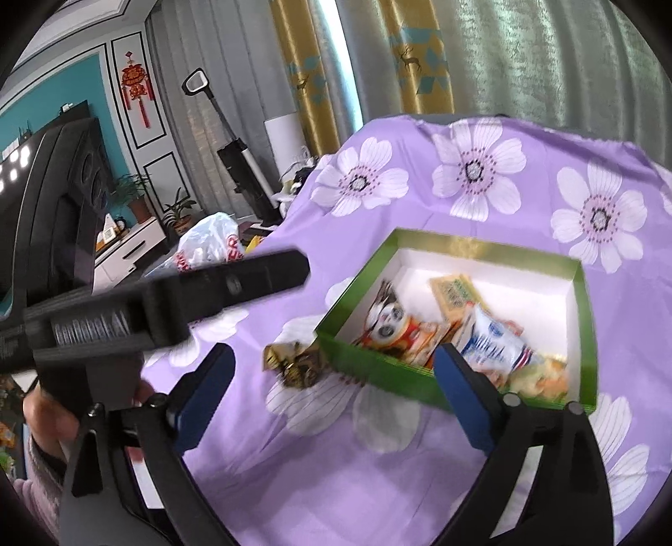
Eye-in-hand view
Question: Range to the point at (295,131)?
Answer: 1.011 meters

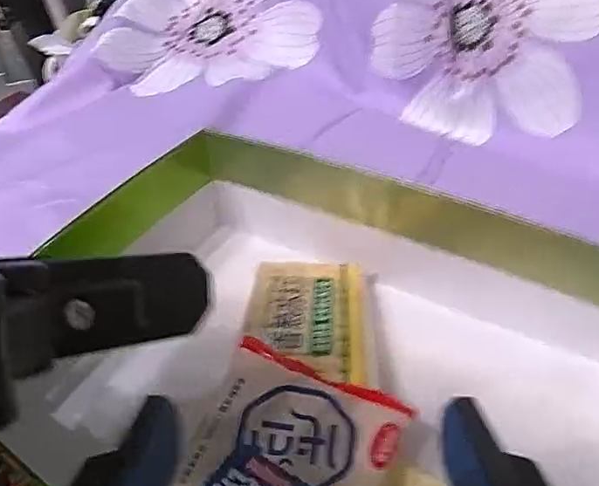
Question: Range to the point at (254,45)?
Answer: 0.540 meters

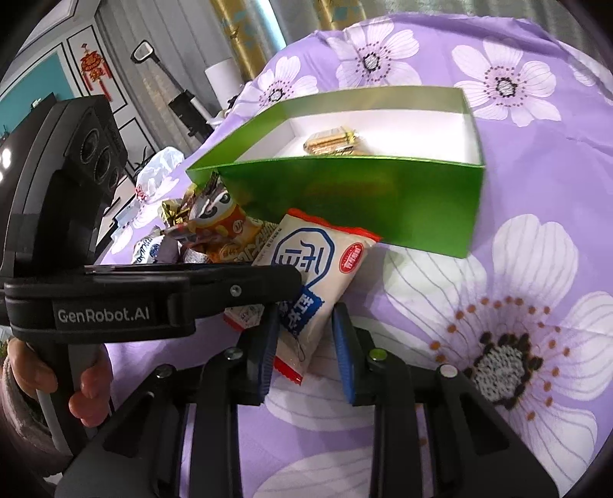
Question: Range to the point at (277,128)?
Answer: 0.320 meters

